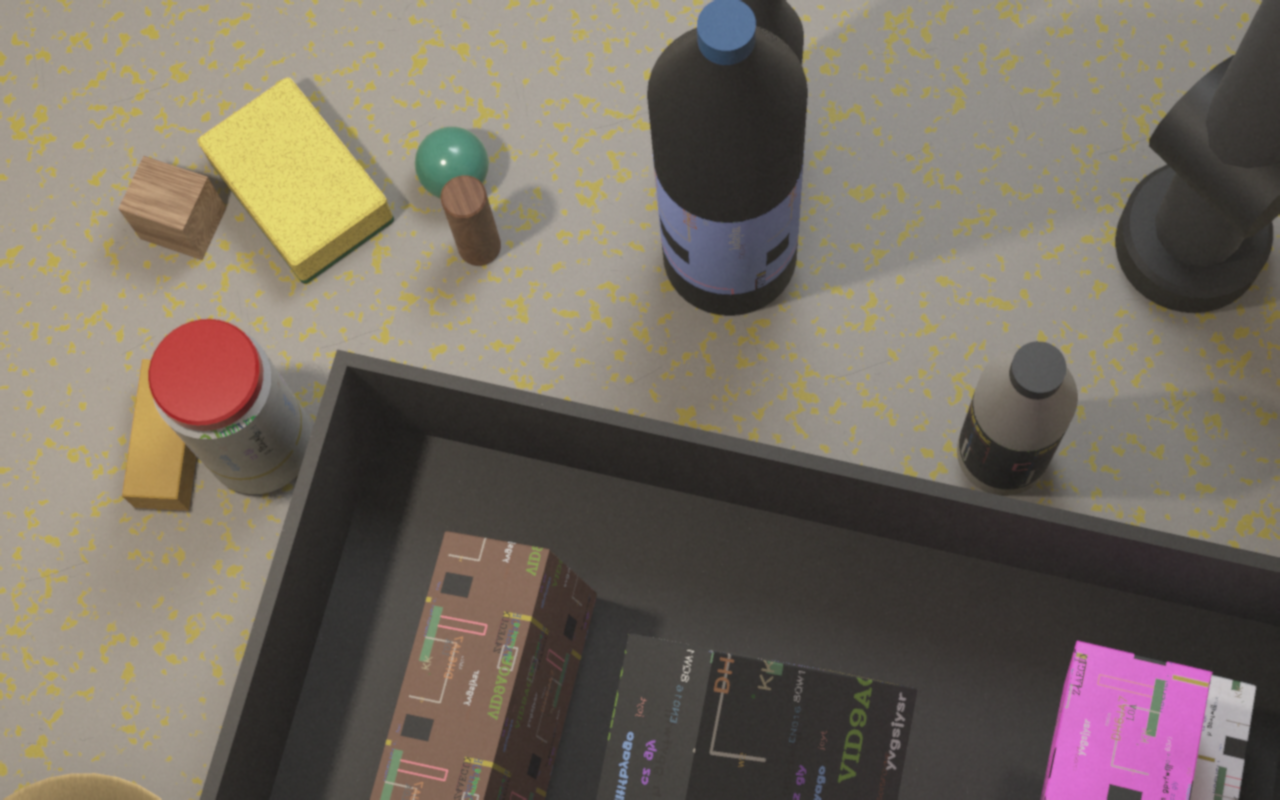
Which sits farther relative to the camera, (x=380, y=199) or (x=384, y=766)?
(x=380, y=199)

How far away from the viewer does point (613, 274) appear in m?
1.34

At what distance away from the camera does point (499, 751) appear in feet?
3.74

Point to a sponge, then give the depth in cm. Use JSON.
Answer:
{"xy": [296, 180], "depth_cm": 133.0}

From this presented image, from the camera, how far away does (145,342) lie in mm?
1339

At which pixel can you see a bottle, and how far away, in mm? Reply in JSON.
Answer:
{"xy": [728, 160], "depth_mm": 1101}

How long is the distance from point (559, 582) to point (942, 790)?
26.3 cm

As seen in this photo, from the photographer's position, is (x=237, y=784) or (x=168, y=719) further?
(x=168, y=719)

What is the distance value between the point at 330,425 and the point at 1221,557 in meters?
0.51

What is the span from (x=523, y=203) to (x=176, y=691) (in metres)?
0.39

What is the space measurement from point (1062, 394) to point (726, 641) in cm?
26.0

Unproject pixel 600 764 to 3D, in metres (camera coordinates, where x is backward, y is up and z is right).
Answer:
(-1.238, -0.220, -0.024)

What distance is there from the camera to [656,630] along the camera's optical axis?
4.139ft

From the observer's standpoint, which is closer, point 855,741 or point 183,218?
point 855,741

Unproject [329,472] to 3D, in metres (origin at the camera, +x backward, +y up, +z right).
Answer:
(-1.214, -0.043, -0.184)

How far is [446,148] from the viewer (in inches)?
51.90

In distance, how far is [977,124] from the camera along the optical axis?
4.457 ft

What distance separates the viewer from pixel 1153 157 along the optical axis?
1.34 meters

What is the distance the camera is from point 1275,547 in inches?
49.68
